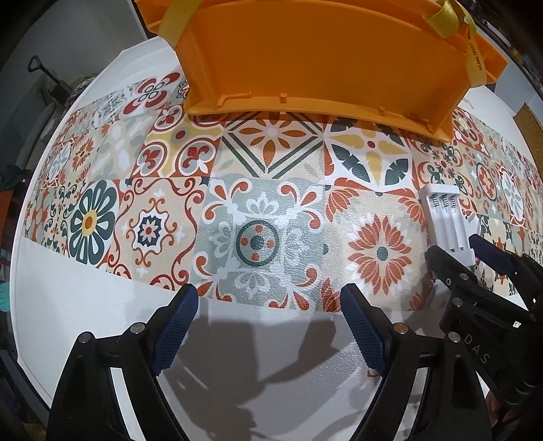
The distance from the camera to the spot at [371, 394] comes out to 11 centimeters.
The z-distance from the camera to the tiled mat @ [258, 204] is 15 centimeters.
In this photo, of the spot at [121, 220] and the spot at [401, 274], the more distant one is the spot at [121, 220].
From the viewpoint of this photo, the spot at [406, 119] is 15 centimeters away.
